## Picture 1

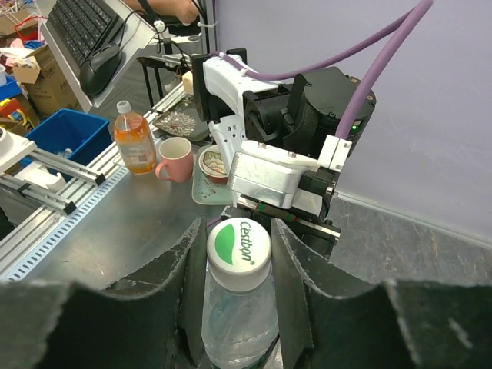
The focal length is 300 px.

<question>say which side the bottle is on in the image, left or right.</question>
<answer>left</answer>
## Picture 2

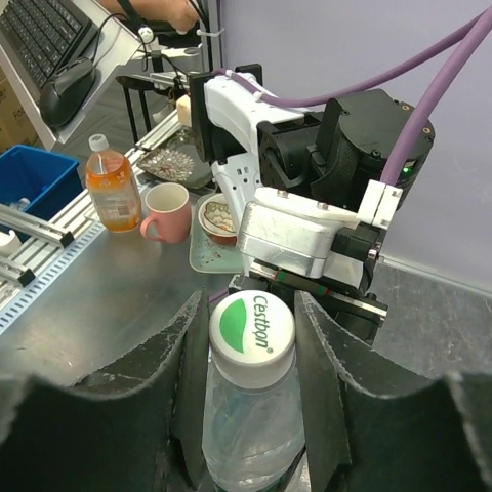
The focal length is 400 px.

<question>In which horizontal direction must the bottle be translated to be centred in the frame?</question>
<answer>right</answer>
